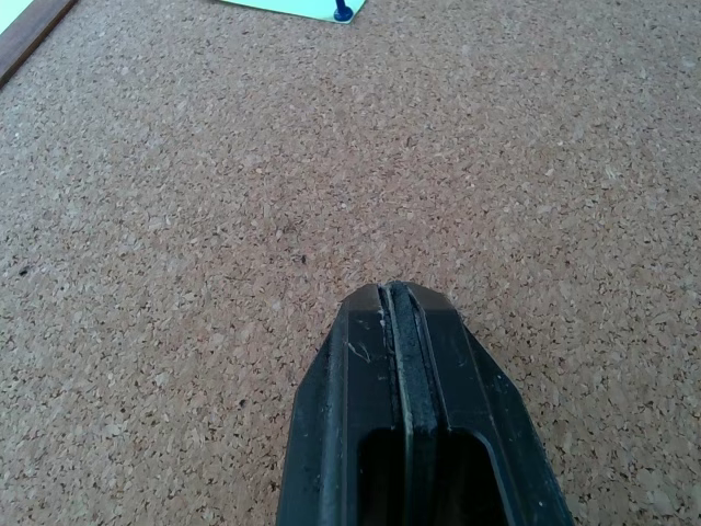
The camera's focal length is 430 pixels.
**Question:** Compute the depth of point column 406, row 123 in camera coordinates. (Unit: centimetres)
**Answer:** About 13.9 centimetres.

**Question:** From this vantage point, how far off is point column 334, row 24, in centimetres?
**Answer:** About 16.7 centimetres.

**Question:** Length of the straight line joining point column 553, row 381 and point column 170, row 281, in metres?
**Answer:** About 0.099 metres.

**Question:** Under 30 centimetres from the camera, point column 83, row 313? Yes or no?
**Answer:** Yes.

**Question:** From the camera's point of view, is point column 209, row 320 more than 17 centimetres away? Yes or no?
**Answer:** No.

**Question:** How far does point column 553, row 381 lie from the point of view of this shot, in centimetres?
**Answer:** About 9.7 centimetres.

